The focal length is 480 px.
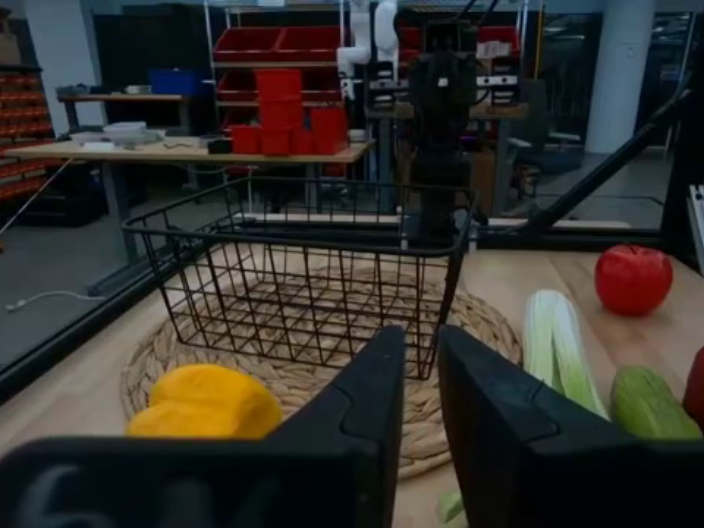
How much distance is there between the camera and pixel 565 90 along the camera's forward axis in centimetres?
464.3

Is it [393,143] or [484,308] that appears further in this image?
[393,143]

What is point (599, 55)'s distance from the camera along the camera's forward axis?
449.5cm

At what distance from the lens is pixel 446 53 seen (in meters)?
0.503

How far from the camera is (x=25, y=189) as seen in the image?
3.938 m

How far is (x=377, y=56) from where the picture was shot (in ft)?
7.278

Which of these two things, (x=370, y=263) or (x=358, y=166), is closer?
(x=370, y=263)

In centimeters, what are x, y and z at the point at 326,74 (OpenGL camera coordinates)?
(-18.6, 142.5, -359.5)

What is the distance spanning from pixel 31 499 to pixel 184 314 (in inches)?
20.28

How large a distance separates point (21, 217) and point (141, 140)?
1.998 meters

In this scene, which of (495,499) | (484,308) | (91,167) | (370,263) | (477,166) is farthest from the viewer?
(91,167)

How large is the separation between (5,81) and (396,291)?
4509 mm

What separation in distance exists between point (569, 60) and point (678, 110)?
4.638 metres

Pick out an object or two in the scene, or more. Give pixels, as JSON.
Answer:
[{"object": "basket", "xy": [308, 279]}]

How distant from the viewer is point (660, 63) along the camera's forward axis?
4535 millimetres

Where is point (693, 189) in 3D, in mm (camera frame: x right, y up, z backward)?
(502, 109, -661)

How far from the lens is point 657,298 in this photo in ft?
1.620

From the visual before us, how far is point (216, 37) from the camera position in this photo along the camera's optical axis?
424.9cm
